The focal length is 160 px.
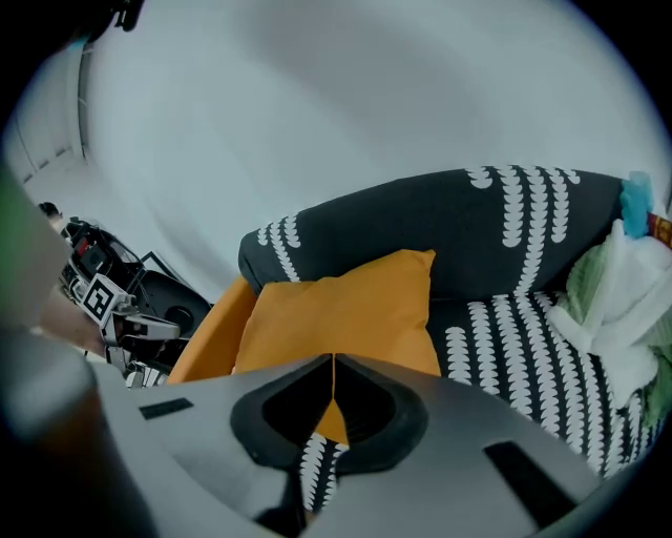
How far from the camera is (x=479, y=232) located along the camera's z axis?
237mm

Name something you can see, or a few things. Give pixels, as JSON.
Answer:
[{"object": "pillow", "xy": [340, 314]}]

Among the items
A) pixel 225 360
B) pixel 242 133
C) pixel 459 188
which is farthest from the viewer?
pixel 225 360

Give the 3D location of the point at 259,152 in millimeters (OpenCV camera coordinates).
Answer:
(-197, -299, 328)

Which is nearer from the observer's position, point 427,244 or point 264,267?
point 427,244

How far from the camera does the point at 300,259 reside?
41.1cm

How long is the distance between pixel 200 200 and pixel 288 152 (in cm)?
40.9

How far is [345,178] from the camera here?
32.4cm

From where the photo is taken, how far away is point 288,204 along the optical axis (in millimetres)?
401

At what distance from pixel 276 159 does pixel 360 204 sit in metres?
0.244

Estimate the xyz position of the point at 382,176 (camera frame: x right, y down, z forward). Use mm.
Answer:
(95, -196, 297)

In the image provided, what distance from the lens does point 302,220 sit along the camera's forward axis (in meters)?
0.374

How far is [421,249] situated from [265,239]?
16.54 inches

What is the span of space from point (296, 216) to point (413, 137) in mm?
311

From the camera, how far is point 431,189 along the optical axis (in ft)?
0.777

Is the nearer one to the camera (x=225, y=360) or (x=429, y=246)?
(x=429, y=246)

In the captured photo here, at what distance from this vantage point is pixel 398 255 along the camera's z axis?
0.284 m

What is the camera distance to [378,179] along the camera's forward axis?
0.998 ft
